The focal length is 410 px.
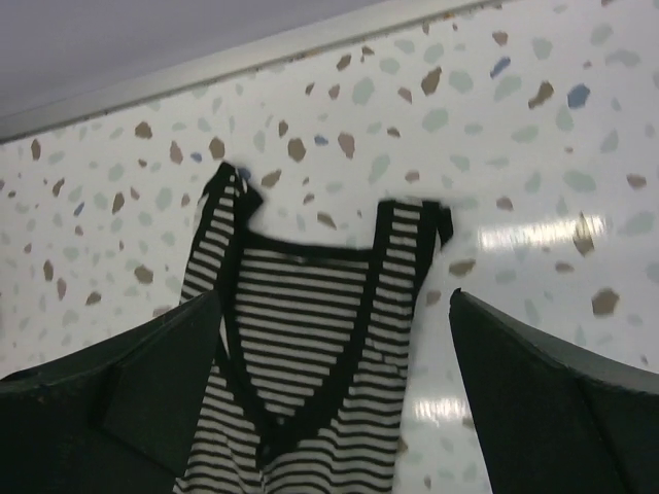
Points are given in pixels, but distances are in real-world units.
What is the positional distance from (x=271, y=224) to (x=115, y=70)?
0.195m

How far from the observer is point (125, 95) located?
360 millimetres

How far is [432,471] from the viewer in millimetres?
290

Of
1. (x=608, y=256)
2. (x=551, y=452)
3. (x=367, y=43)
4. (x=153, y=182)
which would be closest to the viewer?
(x=551, y=452)

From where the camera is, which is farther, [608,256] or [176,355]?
[608,256]

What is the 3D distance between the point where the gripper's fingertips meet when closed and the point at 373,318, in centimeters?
15.4

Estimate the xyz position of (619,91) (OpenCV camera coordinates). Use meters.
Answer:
(0.180, -0.104, 0.256)

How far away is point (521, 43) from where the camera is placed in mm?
271

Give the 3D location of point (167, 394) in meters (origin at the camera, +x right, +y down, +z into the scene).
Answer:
(-0.043, 0.036, 0.102)

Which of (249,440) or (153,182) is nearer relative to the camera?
(249,440)

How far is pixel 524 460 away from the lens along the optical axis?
0.294 feet

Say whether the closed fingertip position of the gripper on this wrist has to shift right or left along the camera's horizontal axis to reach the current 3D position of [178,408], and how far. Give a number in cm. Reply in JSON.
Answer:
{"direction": "left", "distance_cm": 4.2}

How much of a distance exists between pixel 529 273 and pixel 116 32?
34.5 centimetres

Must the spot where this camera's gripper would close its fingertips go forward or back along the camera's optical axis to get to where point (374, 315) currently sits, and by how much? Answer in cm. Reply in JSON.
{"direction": "forward", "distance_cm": 14.8}

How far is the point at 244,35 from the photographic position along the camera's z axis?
1.040 feet

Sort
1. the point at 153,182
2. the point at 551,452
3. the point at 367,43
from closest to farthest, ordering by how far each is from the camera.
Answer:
the point at 551,452
the point at 367,43
the point at 153,182

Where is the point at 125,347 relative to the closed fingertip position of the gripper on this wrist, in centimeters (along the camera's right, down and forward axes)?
(-4.7, 0.3, -5.8)

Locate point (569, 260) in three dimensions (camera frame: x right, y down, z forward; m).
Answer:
(0.153, 0.005, 0.265)

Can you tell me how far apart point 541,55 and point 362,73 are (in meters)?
0.122

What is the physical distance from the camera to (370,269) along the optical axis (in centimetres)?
29.9

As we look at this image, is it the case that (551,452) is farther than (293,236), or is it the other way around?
(293,236)

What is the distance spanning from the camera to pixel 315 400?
1.015 feet

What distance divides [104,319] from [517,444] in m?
0.376

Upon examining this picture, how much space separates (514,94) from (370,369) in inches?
8.59

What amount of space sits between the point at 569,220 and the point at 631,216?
0.117 feet

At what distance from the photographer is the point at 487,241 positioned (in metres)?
0.279

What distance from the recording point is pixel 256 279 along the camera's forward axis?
0.324 m
